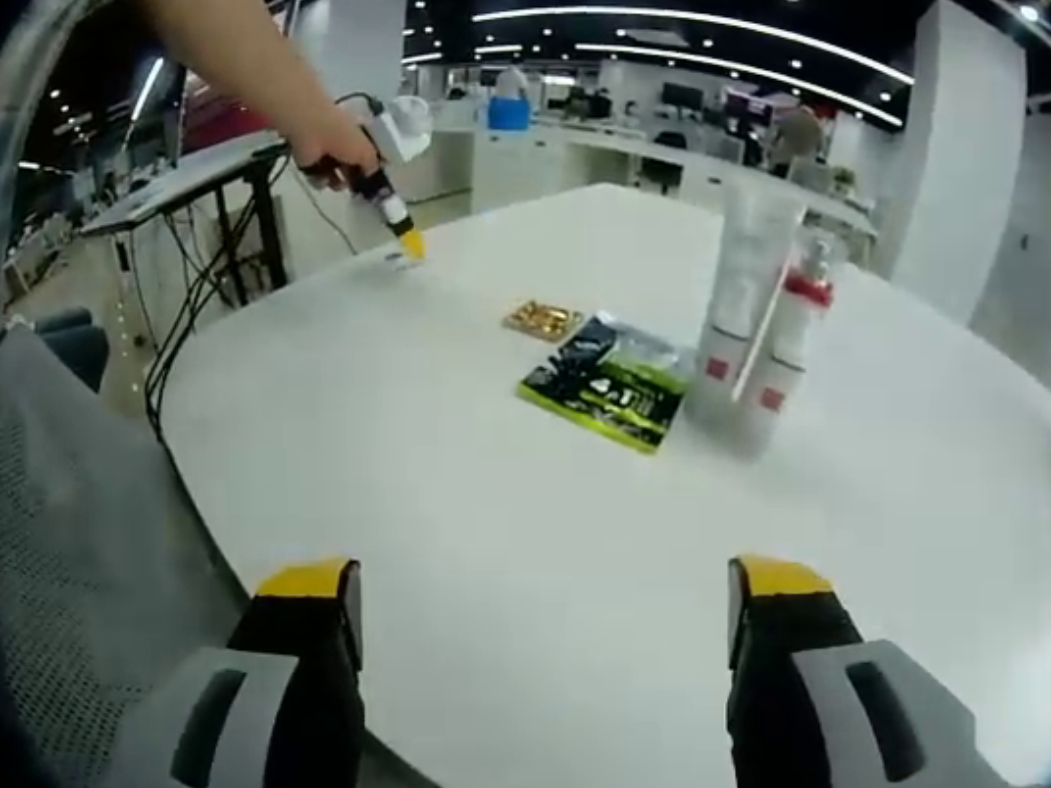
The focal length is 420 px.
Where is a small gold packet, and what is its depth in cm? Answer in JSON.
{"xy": [542, 320], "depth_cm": 42.4}
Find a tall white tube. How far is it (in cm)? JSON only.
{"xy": [751, 273], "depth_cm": 25.2}
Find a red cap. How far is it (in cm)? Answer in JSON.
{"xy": [810, 287], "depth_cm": 23.5}
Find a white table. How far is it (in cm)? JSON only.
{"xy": [500, 508], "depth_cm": 24.6}
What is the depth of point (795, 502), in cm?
25.6
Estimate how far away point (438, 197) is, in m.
3.63
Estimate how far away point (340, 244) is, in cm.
194.1
